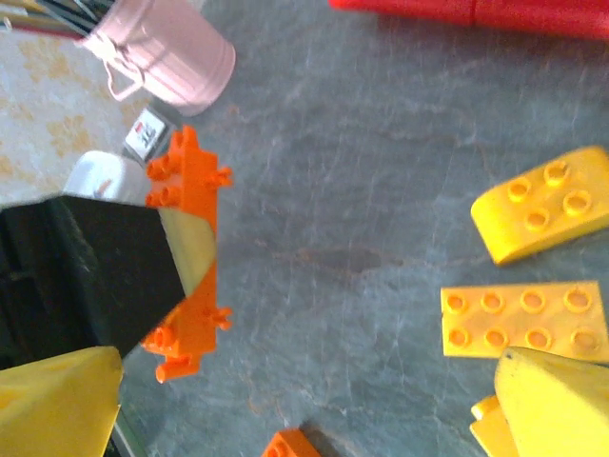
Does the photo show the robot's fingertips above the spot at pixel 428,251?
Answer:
no
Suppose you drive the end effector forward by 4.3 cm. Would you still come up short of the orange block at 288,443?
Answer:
yes
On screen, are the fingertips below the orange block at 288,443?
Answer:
no
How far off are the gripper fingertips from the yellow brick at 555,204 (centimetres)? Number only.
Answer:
13.4
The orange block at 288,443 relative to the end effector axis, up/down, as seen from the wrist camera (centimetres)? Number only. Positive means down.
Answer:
11.7
